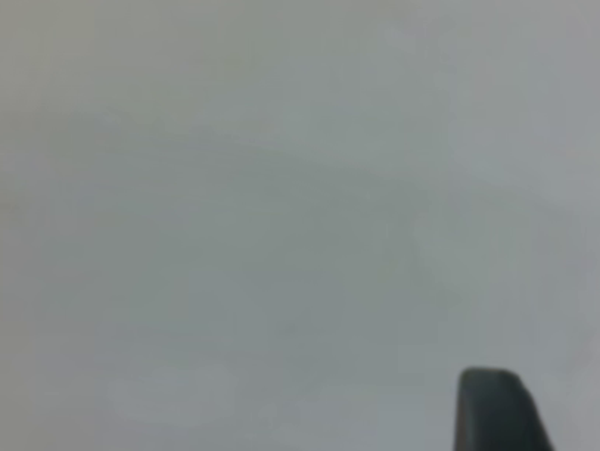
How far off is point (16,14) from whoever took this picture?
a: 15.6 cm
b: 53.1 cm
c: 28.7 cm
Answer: b
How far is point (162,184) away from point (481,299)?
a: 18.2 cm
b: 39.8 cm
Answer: a
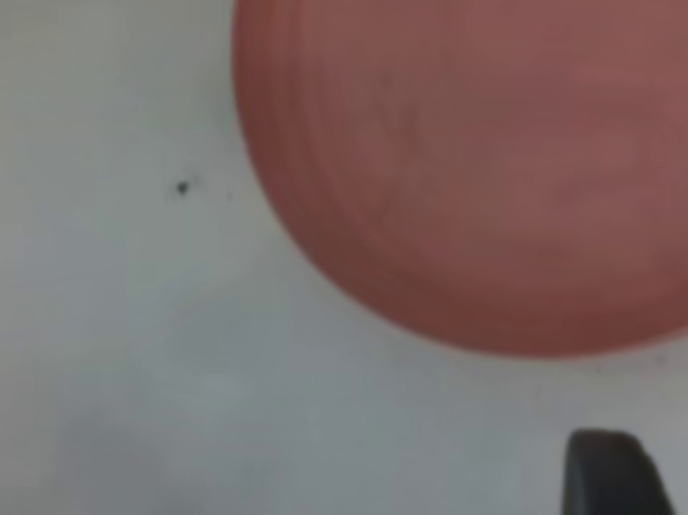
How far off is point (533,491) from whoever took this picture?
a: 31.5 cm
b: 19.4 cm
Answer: a
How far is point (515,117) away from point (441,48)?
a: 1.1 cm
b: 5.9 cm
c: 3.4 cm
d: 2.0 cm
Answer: c
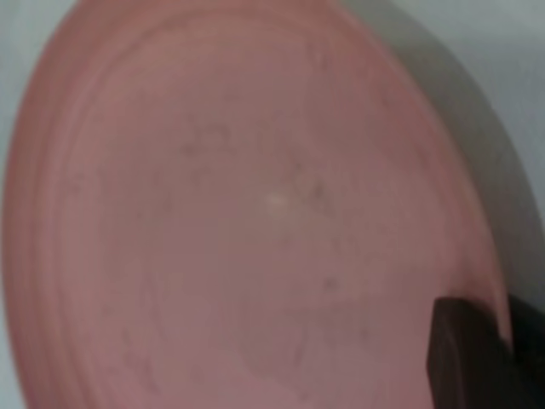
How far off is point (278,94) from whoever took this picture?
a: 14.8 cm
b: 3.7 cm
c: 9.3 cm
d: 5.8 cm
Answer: a
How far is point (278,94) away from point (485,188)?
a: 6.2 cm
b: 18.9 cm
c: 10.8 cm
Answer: a
